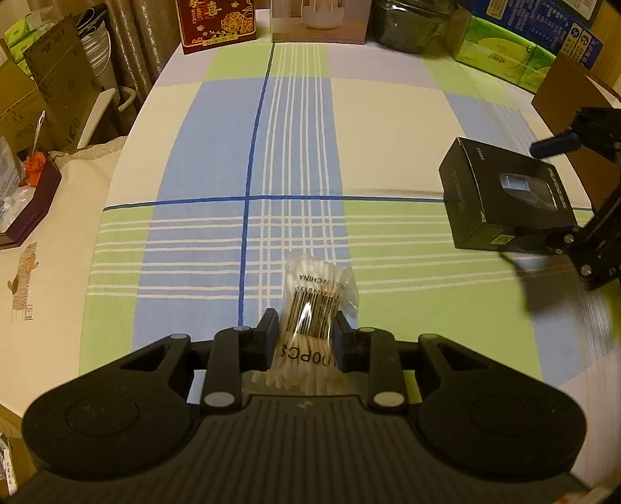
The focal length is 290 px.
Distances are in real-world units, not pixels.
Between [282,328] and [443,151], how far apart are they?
22.5cm

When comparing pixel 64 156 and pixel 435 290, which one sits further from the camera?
pixel 64 156

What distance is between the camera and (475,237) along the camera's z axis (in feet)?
0.612

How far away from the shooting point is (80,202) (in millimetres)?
528

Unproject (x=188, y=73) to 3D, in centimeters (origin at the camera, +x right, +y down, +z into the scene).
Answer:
(-14.4, -21.6, 29.2)

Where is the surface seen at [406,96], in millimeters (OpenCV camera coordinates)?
(117, -173, 285)

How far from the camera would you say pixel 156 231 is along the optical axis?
0.197 m

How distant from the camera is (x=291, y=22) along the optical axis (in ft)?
0.993

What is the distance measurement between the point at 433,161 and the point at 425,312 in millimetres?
143

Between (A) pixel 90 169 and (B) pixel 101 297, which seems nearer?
(B) pixel 101 297

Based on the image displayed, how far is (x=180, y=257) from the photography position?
0.189m

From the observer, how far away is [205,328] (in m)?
0.168

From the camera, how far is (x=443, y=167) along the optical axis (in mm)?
225

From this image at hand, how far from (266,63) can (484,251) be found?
12.47 inches

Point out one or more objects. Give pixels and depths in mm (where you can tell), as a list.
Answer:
- brown cardboard box [574, 89]
- white humidifier box [318, 19]: 300 mm
- checked tablecloth [388, 128]: 256 mm
- red gift box [217, 19]: 279 mm
- dark jar [407, 27]: 294 mm
- cluttered tray [30, 207]

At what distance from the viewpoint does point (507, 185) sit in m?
0.178

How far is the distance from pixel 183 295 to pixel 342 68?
1.005ft

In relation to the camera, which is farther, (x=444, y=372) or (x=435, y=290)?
(x=435, y=290)
